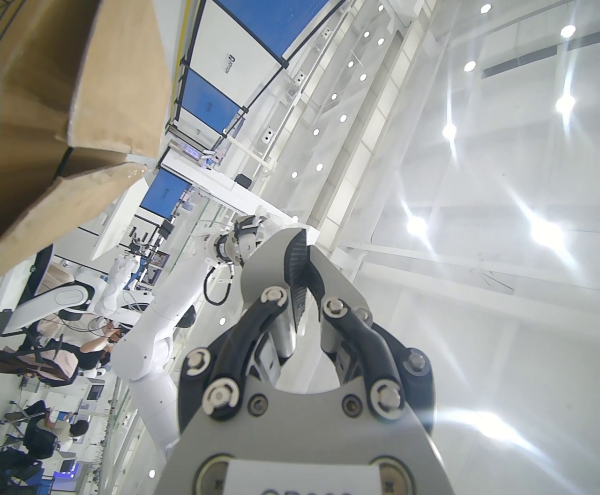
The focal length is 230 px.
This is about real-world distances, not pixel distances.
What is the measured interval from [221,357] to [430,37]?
29.277 ft

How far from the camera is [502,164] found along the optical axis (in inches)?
160.52

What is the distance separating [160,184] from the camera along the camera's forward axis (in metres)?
5.864

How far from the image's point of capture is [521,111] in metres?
3.902

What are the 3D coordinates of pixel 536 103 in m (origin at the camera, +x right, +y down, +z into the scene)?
(4.314, -2.706, 3.701)

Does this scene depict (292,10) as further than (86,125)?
Yes

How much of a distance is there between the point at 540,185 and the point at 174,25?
576.0cm

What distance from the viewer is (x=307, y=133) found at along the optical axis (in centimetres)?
757.2

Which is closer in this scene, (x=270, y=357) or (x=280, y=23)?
(x=270, y=357)

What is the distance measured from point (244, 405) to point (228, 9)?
3369mm

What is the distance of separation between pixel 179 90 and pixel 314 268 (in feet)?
16.770

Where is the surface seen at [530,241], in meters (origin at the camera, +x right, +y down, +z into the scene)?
(3.820, -0.101, 3.583)

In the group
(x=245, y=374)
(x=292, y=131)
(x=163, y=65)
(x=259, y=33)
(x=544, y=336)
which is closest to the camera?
(x=245, y=374)

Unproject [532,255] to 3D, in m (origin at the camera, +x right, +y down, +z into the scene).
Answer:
(3.800, 0.138, 3.537)

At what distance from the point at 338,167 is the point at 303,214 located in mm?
1831

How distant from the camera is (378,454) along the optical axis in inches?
1.98

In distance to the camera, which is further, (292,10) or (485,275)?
(485,275)

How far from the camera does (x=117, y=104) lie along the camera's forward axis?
14.6 cm

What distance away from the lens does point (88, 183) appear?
0.158 meters

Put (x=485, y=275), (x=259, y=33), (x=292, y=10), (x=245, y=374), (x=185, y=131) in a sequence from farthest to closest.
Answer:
(x=185, y=131)
(x=485, y=275)
(x=259, y=33)
(x=292, y=10)
(x=245, y=374)

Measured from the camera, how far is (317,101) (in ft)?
23.645

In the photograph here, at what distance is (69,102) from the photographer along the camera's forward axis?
9.1cm

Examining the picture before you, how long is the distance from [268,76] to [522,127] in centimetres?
468.3
